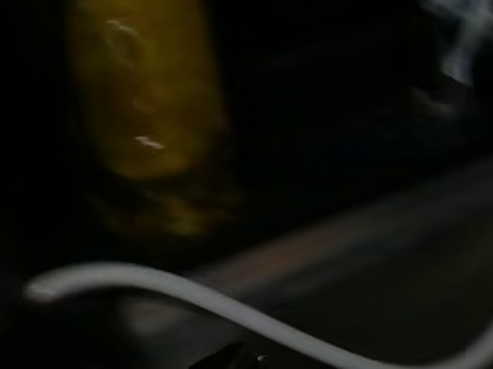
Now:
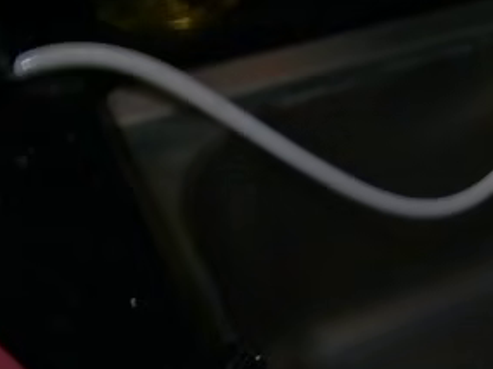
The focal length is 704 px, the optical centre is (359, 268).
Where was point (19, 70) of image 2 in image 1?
[30, 293]
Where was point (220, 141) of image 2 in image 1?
[233, 338]
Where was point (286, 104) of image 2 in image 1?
[293, 293]
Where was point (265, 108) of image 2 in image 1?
[271, 299]
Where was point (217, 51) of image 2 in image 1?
[221, 249]
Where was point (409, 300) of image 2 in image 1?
out of view
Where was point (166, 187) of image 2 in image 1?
out of view
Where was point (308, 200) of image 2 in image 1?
out of view
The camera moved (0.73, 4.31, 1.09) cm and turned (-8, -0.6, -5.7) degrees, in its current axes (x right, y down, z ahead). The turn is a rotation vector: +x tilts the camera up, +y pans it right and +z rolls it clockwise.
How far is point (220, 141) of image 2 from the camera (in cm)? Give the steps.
Match in image 1: (233, 338)
Lens distortion: small
With the camera's turn undone = (233, 338) rotated by (8, 0.6, 5.7) degrees = (240, 227)
Disparity in y = 227 - 141 = 86 px
Pixels from centre = 227 - 268 = -41 px
Depth = (focal length × move down - pixels from centre × move ahead) / disparity = (704 × 4.31 - (-41) × 1.09) / 86 = (3034.24 - (-44.69)) / 86 = 3078.93 / 86 = 35.8 cm
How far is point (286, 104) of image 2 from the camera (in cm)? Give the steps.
Match in image 1: (293, 293)
Lens distortion: small
With the camera's turn undone = (293, 293) rotated by (8, 0.6, 5.7) degrees = (303, 188)
Disparity in y = 188 - 104 = 84 px
Pixels from centre = 188 - 268 = -80 px
Depth = (focal length × move down - pixels from centre × move ahead) / disparity = (704 × 4.31 - (-80) × 1.09) / 84 = (3034.24 - (-87.2)) / 84 = 3121.44 / 84 = 37.2 cm
